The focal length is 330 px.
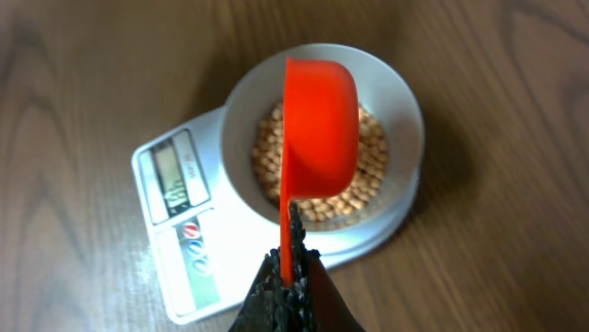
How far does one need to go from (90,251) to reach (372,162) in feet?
0.828

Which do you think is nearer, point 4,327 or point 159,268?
point 159,268

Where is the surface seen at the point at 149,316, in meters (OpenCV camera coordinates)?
(-0.117, 0.121, 0.262)

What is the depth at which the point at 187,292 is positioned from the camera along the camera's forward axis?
0.246m

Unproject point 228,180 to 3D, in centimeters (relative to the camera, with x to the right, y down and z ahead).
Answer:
(-3.9, 0.9, 19.3)

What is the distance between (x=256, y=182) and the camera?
22.9 cm

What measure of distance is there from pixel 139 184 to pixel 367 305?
0.207 meters

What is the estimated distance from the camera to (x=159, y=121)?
0.312 metres

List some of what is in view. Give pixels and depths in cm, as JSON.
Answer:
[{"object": "red-orange plastic scoop", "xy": [318, 125], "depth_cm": 10.1}]

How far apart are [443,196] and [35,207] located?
0.365m

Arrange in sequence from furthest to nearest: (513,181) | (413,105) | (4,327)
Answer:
(4,327) → (513,181) → (413,105)

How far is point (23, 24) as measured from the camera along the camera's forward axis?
14.83 inches

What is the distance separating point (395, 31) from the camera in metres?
0.304

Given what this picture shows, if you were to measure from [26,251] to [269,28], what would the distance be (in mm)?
310

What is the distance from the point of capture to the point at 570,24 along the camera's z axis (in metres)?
0.282

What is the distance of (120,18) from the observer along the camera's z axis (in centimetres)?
35.6

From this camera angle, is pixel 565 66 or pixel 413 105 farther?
pixel 565 66

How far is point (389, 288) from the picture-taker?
0.801ft
